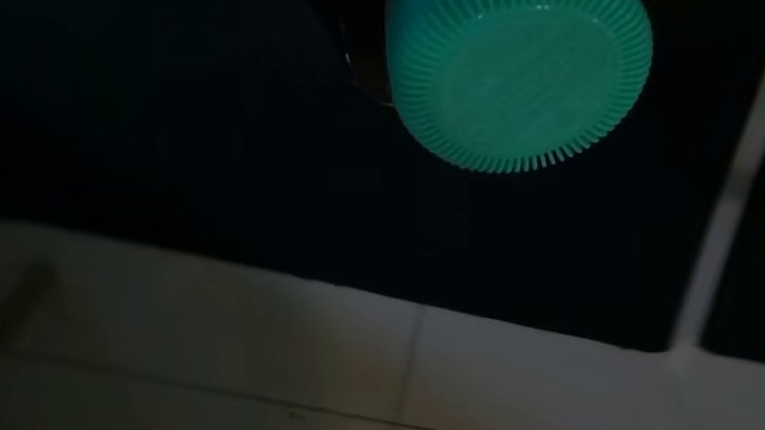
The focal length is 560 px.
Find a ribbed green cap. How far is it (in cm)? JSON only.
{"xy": [520, 34], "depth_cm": 6.2}
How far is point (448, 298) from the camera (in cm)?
60.2
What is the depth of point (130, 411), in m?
0.75
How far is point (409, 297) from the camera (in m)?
0.60
